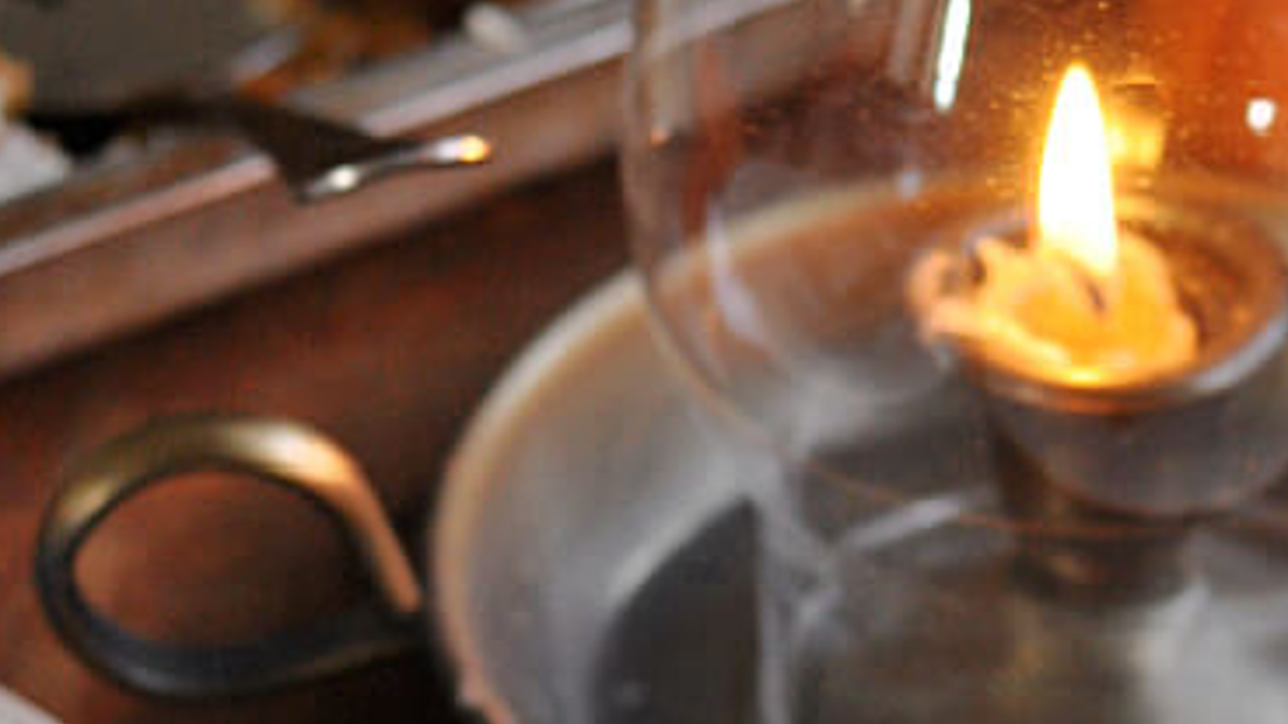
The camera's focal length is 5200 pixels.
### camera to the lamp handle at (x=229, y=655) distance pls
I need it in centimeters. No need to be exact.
52

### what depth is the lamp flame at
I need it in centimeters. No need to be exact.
50

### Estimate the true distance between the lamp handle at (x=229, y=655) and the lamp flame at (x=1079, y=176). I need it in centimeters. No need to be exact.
10

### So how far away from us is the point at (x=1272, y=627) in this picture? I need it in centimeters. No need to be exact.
54

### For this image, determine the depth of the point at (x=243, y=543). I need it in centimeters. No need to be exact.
57

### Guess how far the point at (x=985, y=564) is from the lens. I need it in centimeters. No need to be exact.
54

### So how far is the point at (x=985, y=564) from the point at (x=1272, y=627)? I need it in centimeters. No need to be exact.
3

